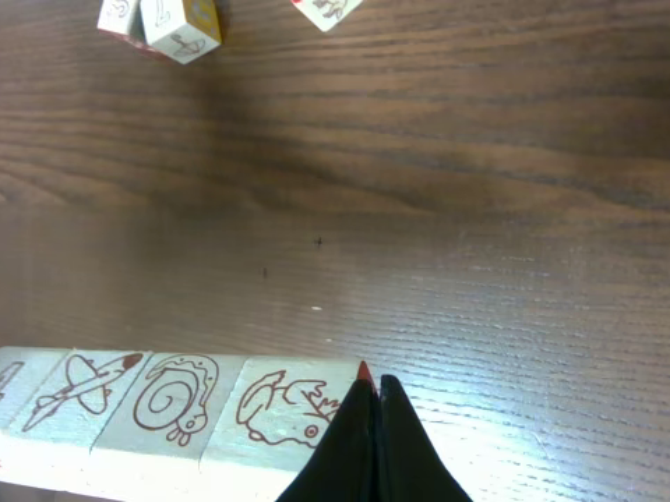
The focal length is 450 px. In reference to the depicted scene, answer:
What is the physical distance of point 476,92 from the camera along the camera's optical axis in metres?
0.202

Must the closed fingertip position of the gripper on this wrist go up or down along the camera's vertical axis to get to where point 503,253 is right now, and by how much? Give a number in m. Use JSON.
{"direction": "up", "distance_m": 0.034}

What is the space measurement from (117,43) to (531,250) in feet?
0.981

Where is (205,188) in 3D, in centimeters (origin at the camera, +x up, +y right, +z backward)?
(3.7, -7.7, -27.6)

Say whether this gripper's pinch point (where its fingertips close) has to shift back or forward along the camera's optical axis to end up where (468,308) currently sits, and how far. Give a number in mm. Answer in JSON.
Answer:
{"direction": "forward", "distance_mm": 108}

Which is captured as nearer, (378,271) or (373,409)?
(373,409)

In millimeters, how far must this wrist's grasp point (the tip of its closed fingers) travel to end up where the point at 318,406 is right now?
9

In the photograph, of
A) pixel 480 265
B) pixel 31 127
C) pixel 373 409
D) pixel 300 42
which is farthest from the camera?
pixel 31 127

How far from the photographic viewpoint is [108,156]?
318 millimetres

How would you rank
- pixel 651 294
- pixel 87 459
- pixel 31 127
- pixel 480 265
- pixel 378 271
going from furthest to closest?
pixel 31 127 > pixel 378 271 > pixel 480 265 > pixel 651 294 > pixel 87 459

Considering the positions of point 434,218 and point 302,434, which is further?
point 434,218

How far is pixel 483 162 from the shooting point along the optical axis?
20.1 centimetres

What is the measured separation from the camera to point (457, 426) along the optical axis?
20.4 cm

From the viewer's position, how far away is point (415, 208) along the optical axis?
0.215 meters

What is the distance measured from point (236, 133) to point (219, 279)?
0.086 metres

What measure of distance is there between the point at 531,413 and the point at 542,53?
156 mm

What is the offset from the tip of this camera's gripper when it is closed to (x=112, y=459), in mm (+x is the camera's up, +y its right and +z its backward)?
(-11, -54, -7)

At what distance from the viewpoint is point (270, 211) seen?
0.835 ft

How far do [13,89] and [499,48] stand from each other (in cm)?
37.2

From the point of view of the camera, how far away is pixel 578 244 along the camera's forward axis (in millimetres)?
182

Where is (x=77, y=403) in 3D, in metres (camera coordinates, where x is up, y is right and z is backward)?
(-0.038, -0.063, -0.115)

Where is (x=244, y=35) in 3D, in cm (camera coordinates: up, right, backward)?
(12.5, -5.2, -26.5)

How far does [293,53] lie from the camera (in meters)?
0.249

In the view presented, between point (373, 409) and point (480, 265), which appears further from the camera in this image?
point (480, 265)

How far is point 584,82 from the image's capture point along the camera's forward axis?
182 mm

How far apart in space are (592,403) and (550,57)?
0.147 m

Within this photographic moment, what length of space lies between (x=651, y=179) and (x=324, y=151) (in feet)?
0.489
